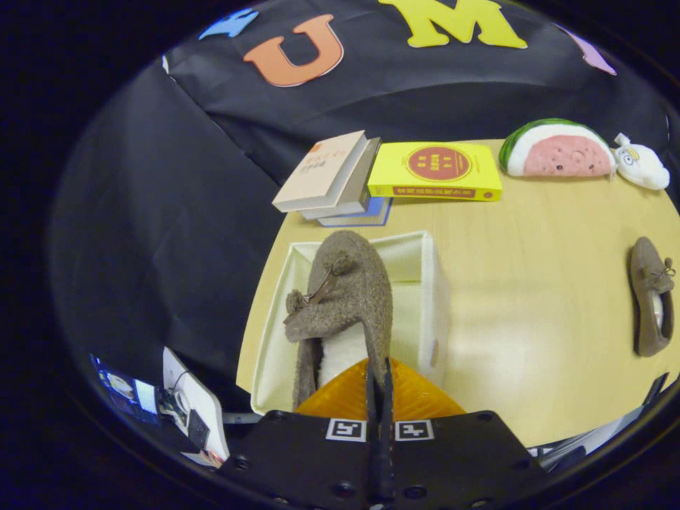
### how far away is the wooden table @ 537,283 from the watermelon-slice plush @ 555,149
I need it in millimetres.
319 millimetres

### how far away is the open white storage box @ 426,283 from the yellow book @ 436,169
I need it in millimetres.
330 millimetres

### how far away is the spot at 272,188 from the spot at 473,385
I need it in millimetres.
1033 millimetres

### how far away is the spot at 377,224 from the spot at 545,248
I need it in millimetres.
334 millimetres

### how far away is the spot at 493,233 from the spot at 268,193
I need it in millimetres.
892 millimetres

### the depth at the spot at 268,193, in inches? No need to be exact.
37 inches

